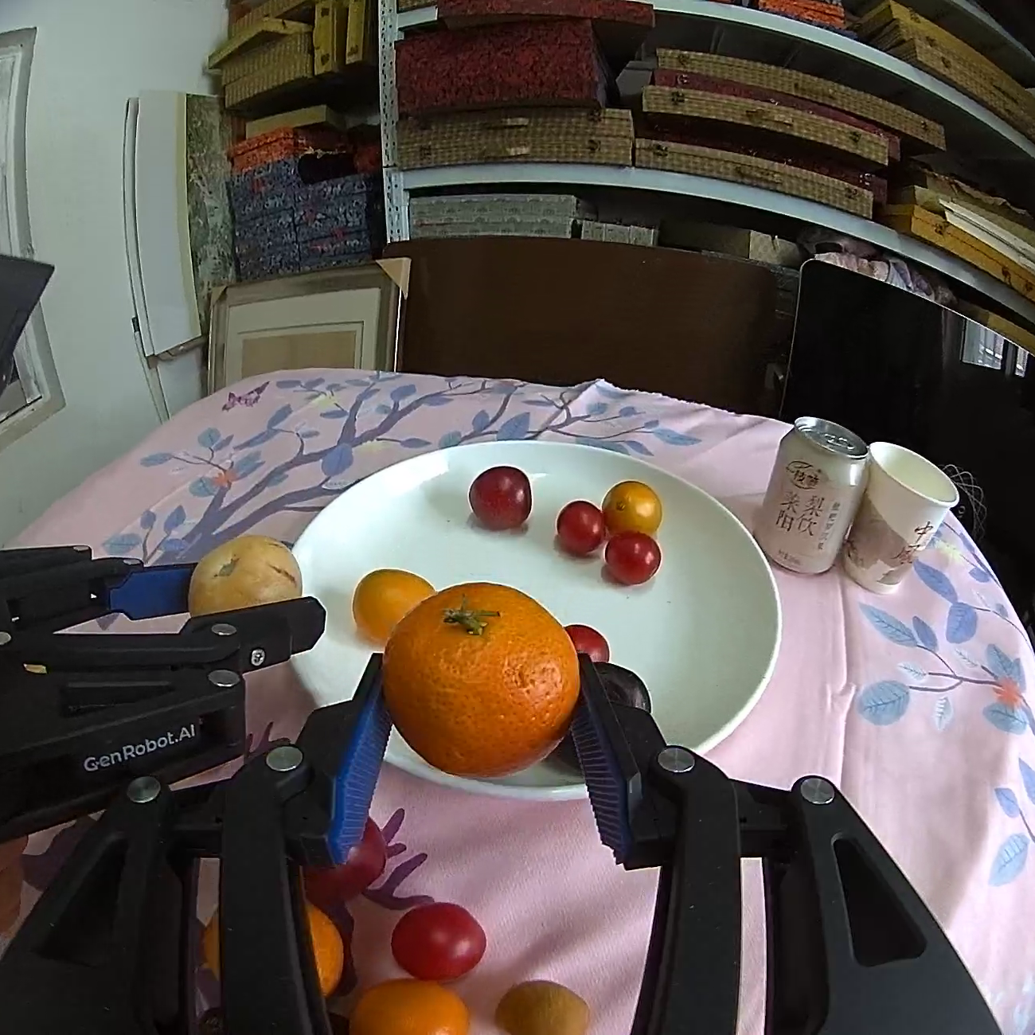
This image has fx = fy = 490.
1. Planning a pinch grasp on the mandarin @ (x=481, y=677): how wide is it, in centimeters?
4.1 cm
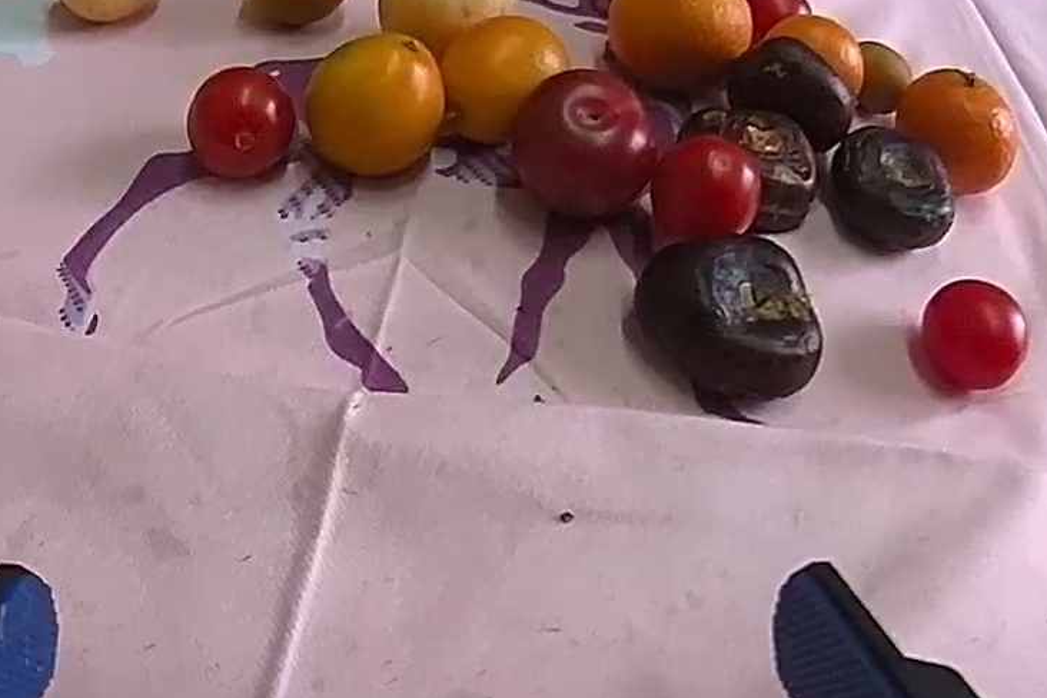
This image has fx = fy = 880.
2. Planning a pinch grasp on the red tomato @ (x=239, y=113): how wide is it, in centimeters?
2.9 cm
